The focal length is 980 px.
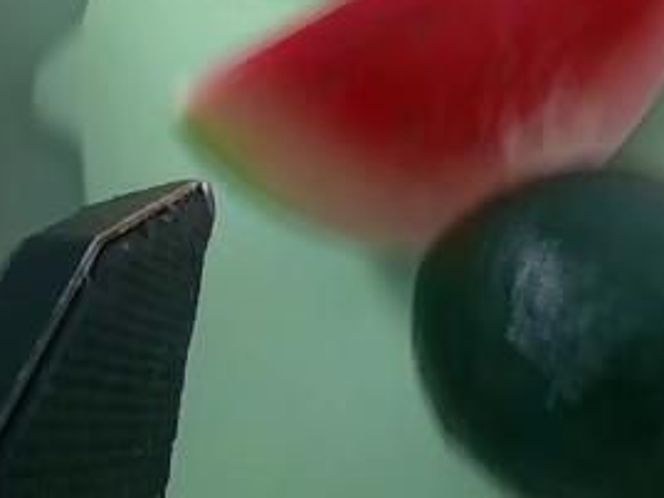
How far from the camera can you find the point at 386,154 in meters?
0.166

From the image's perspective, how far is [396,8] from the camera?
0.158 metres

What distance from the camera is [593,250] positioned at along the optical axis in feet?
0.437

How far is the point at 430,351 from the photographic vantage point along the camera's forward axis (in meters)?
0.144

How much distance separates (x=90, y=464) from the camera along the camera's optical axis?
0.073m

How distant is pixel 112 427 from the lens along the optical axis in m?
0.077

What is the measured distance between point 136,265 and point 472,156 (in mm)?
101

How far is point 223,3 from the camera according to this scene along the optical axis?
0.800ft

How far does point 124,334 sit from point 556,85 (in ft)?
0.396

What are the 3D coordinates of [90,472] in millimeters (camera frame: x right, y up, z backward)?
(-17, -16, -73)

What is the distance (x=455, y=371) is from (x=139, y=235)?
0.217 ft

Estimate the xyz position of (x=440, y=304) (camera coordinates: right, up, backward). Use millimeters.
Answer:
(16, -8, -143)

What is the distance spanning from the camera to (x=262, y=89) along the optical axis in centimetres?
15.4

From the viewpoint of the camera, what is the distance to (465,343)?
137 mm

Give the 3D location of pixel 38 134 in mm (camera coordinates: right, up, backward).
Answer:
(-67, 27, -231)
